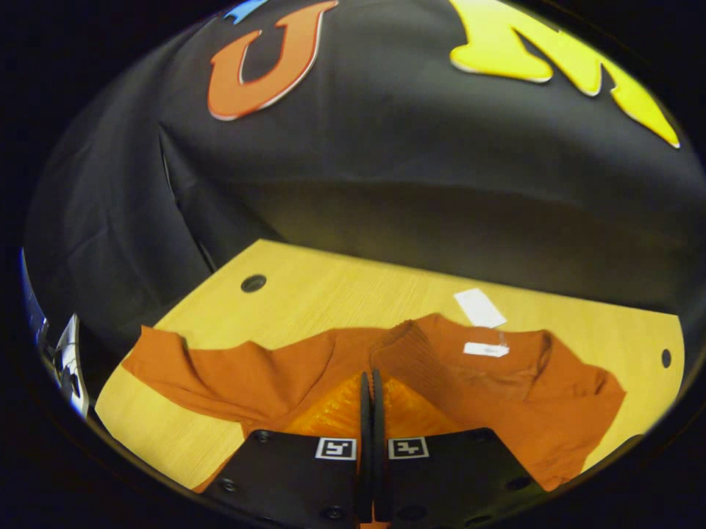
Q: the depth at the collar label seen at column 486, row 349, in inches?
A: 9.3 in
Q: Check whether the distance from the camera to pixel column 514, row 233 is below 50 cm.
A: Yes
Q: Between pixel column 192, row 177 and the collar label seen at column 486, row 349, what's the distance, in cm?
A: 73.3 cm
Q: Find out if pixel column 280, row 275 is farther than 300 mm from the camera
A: Yes
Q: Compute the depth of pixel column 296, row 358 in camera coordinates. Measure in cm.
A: 27.2 cm
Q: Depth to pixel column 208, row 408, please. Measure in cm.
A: 20.4 cm
